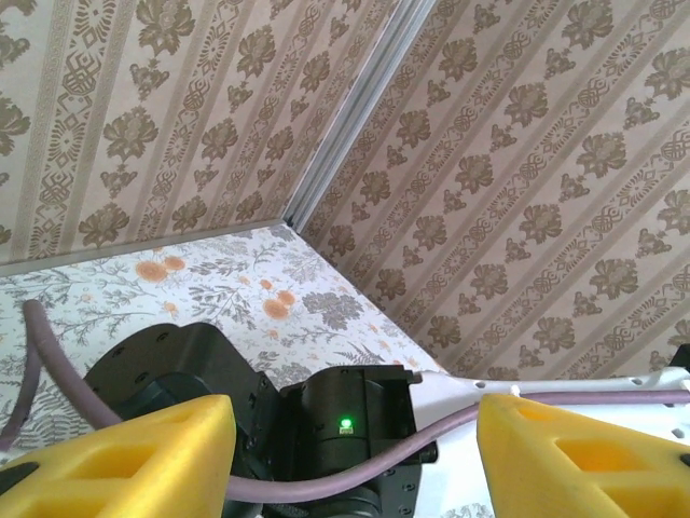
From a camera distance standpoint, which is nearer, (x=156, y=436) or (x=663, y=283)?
(x=156, y=436)

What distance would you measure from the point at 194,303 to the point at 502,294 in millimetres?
521

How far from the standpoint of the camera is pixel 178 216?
2.158 ft

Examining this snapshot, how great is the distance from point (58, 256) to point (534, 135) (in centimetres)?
71.0

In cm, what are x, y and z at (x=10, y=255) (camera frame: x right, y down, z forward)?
(-38.8, -0.5, 47.6)

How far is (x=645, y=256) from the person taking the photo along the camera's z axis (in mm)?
639

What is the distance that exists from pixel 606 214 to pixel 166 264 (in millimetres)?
669

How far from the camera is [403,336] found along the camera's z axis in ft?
2.521

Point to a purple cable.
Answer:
[357,476]

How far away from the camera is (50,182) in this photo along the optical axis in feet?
1.497

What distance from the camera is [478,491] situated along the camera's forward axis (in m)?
0.221

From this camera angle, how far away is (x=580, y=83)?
0.638 metres

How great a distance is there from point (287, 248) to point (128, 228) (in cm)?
28.2

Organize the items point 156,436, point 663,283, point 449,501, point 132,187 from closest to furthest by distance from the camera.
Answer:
1. point 156,436
2. point 449,501
3. point 132,187
4. point 663,283

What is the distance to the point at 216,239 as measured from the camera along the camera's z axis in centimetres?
69.9

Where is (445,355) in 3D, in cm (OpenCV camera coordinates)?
(19.2, 18.9, 82.9)

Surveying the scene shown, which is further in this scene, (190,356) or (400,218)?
(400,218)

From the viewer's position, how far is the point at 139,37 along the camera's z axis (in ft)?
1.389
